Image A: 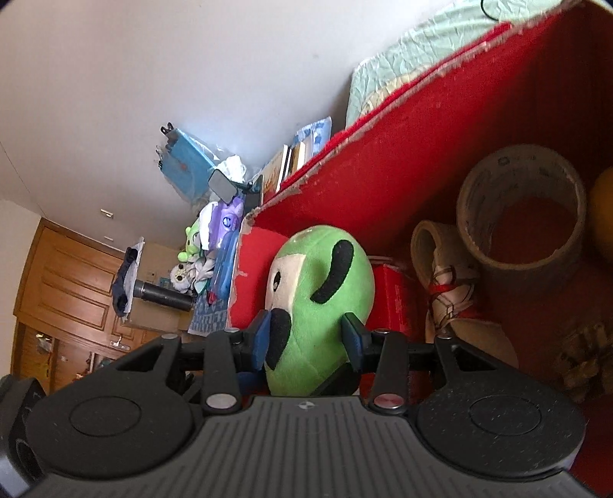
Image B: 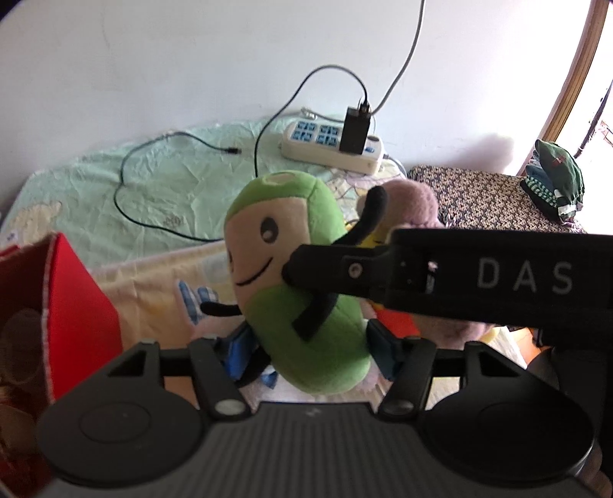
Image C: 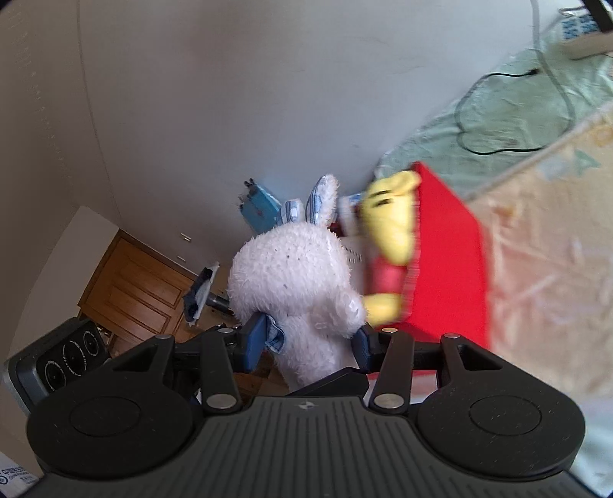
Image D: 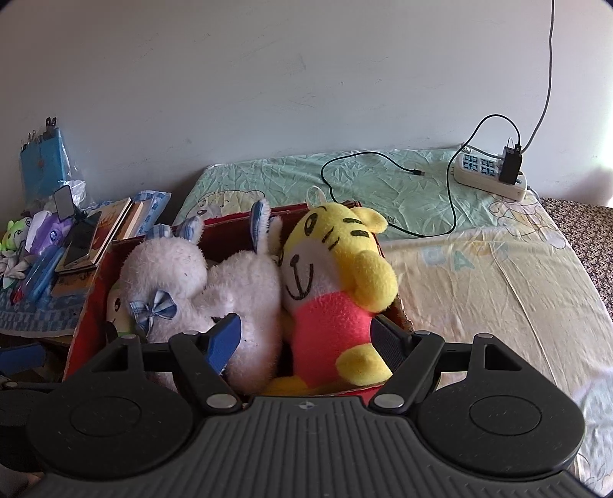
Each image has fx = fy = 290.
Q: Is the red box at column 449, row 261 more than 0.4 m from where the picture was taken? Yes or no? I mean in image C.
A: No.
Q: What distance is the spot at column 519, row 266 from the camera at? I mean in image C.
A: Its depth is about 0.255 m.
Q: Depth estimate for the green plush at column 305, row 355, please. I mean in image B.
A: Depth: 0.119 m.
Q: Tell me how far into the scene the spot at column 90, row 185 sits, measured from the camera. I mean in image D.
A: Close to 0.665 m.
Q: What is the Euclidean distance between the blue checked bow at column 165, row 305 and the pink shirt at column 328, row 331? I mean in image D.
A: Just about 0.120 m.
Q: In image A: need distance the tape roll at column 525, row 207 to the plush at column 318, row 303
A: 0.163 m
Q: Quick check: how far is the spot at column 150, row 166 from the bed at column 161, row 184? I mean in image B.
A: Looks like 0.064 m.
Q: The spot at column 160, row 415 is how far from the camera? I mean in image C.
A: Somewhere near 0.047 m.
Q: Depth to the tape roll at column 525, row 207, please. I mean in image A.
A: Roughly 0.161 m.
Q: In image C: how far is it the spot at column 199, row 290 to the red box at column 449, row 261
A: Best guess: 1.341 m.
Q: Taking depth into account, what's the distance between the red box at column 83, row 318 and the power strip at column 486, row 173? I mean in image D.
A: Somewhere around 0.687 m.
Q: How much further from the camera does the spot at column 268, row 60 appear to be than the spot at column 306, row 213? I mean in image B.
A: Looks like 0.293 m.
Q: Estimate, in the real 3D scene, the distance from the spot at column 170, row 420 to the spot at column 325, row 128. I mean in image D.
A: They're about 0.640 m apart.
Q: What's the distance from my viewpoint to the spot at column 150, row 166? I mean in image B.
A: It's 0.402 m away.
